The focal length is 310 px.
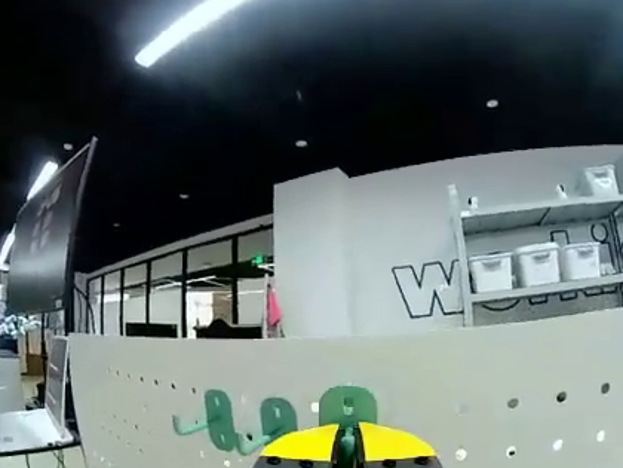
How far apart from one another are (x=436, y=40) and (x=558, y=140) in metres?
1.62

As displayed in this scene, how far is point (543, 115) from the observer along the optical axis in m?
1.98

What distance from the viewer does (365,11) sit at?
1495mm

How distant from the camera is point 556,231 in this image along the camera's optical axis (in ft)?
6.72

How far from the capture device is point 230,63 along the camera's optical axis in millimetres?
1865

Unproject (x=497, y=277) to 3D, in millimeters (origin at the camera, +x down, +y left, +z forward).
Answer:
(246, -1181, 1736)

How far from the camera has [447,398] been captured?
0.409ft

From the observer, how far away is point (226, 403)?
182 mm

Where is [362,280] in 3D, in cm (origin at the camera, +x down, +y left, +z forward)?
(40.7, -45.5, 274.8)

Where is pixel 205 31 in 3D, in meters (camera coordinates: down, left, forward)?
(-1.281, 0.684, 1.593)

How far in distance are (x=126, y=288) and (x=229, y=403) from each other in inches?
233.61

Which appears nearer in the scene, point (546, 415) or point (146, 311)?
point (546, 415)

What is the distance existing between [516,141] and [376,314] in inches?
81.47

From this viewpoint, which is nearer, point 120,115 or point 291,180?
point 120,115

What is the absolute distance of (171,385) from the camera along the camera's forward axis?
8.31 inches

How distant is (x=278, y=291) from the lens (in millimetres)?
2886

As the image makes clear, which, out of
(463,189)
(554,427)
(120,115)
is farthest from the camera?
(463,189)

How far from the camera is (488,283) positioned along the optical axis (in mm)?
1756

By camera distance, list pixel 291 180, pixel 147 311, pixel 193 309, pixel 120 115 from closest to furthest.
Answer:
pixel 120 115
pixel 291 180
pixel 193 309
pixel 147 311

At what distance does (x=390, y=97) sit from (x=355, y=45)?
55.0 cm

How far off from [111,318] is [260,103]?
5021 millimetres

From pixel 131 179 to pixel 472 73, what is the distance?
330.6cm

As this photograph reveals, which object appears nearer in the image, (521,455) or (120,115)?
(521,455)
